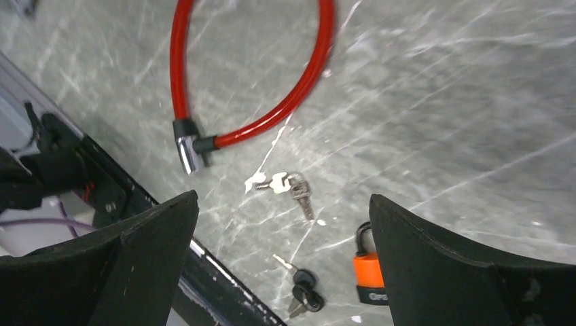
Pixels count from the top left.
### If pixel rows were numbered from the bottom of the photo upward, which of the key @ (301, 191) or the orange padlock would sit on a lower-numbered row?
the orange padlock

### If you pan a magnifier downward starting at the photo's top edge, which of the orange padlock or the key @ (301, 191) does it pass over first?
the key

